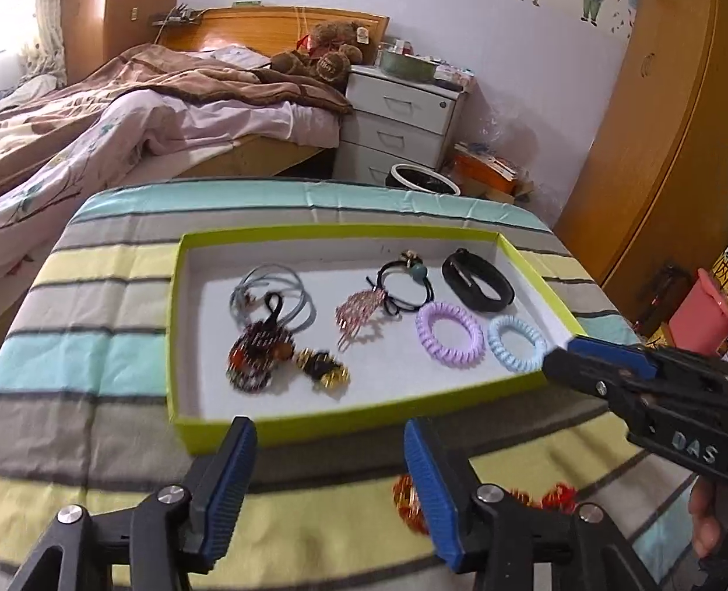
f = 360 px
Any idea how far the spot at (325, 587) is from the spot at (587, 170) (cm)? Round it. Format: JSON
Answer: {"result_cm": 169}
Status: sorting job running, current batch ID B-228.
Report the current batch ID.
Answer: The current batch ID is B-228.
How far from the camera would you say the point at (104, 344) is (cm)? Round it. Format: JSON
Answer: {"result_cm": 17}
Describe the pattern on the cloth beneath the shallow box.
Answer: It has wide stripes in turquoise, yellow and grey, separated by dark lines.
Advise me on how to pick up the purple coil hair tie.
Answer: Grip one side of the ring gently.
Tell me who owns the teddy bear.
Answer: Can't tell from the photo.
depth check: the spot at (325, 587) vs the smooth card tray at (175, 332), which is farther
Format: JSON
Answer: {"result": "smooth card tray at (175, 332)"}
